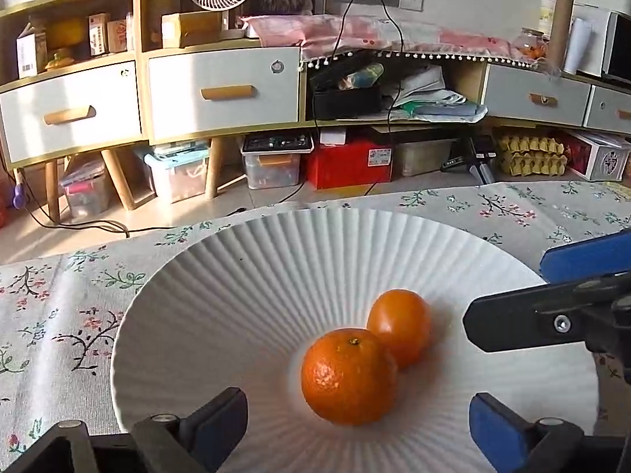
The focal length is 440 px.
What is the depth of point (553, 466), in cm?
7.4
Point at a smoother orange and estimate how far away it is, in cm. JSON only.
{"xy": [401, 326], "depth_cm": 19.8}
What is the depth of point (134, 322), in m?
0.17
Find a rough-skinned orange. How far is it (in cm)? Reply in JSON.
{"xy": [349, 376], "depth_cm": 16.5}
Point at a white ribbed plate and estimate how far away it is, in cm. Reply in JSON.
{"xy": [253, 293], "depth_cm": 22.1}
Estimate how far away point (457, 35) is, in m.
1.05
